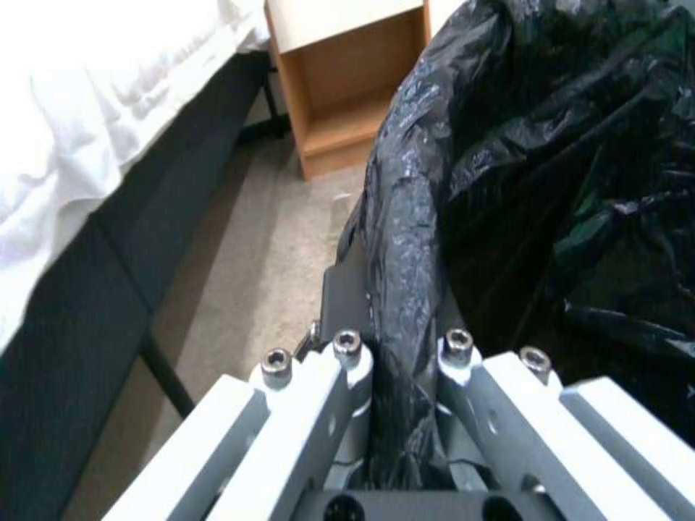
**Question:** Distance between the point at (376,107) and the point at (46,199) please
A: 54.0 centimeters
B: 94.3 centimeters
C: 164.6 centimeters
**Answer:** B: 94.3 centimeters

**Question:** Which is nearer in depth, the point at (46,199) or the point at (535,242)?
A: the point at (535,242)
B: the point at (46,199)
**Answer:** A: the point at (535,242)

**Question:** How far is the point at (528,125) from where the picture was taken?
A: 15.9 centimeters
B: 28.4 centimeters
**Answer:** A: 15.9 centimeters

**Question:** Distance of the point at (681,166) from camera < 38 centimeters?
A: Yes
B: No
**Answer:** A: Yes

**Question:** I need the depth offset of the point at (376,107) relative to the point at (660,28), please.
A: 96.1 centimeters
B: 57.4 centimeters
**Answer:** A: 96.1 centimeters

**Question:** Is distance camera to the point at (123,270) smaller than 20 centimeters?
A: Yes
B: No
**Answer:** B: No

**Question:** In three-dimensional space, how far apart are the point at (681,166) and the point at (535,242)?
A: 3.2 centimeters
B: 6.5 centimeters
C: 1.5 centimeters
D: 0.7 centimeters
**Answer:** B: 6.5 centimeters

